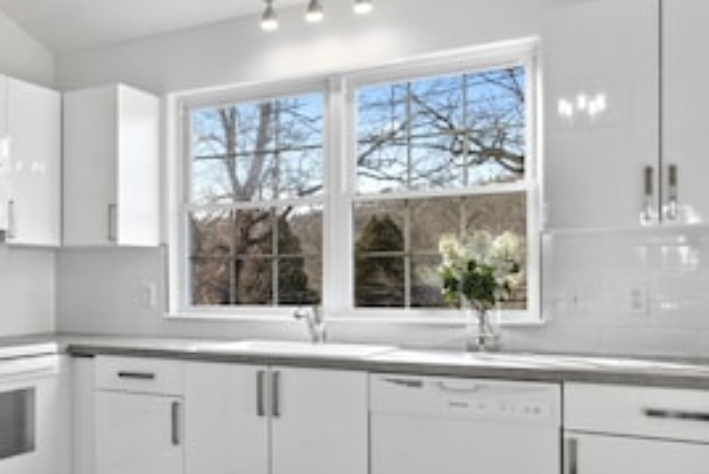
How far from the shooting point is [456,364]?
2847mm

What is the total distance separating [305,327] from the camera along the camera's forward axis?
3.76 meters

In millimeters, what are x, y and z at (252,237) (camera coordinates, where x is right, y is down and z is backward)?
(-500, 2, -4016)

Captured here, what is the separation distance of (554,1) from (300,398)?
5.84 ft

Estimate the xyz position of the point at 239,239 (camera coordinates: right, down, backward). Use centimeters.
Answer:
(-57, 1, -404)

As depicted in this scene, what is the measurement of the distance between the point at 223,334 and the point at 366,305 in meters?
0.68

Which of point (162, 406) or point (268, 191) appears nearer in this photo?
point (162, 406)

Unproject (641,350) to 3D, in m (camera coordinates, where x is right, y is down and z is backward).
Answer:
(0.99, 0.41, -3.24)

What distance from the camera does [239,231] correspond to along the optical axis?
4.04 metres

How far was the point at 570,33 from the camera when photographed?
122 inches

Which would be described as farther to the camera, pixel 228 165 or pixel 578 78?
pixel 228 165

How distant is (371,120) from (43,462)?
81.2 inches

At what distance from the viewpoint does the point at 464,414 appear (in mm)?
2835

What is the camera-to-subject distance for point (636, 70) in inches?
118

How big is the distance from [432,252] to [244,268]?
2.98 ft

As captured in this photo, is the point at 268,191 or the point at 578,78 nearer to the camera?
the point at 578,78

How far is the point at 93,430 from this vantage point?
337cm

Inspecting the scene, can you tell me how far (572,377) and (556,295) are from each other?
27.2 inches

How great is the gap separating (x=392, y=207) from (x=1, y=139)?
5.66ft

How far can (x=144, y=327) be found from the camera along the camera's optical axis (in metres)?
4.04

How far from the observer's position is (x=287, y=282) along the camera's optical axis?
3.94 metres
